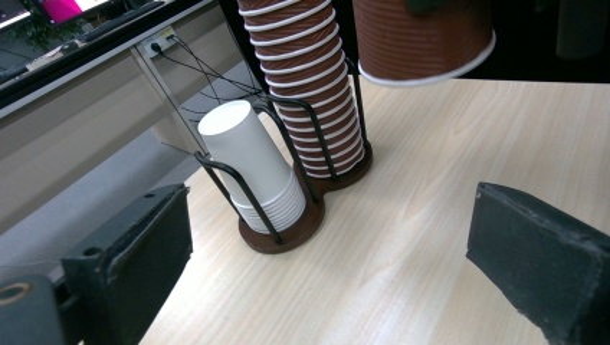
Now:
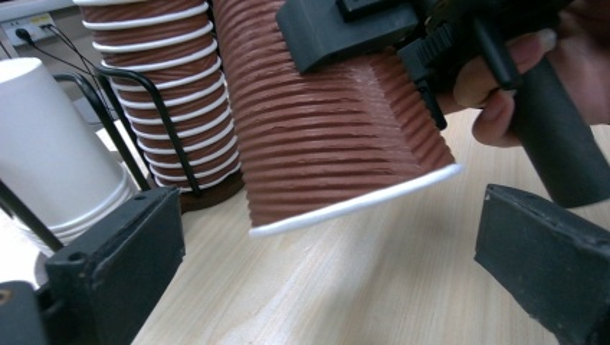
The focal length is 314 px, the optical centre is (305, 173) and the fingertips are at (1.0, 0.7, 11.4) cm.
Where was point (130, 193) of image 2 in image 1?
[295, 181]
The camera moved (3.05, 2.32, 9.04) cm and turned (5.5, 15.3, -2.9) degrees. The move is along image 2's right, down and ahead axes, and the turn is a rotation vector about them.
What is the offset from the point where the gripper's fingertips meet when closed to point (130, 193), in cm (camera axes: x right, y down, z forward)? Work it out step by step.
Same point in image 1: (295, 181)
Lens distortion: small
With the camera's turn undone = (295, 181) rotated by (-5.5, -15.3, 2.9) degrees = (207, 210)
Shift in x = 207 - 130 = 77 px
Pixels from centre = 207 - 305 = -98 px
Depth = (focal length * move right - pixels from centre * move ahead) / shift = (314 * 3.05 - (-98) * 9.04) / 77 = (957.7 - (-885.92)) / 77 = 1843.62 / 77 = 23.9 cm
Right of the camera = (x - centre x) * depth / focal length = (130 - 305) * 23.9 / 314 = -13.3 cm
Down from the camera = (y - centre y) * depth / focal length = (193 - 173) * 23.9 / 314 = 1.5 cm
Offset = (right, down, depth) - fingertips = (-13.3, 1.5, 23.9) - (1.0, 0.7, 11.4) = (-14.3, 0.8, 12.5) cm
If I closed now, would that point be between the fingertips? no
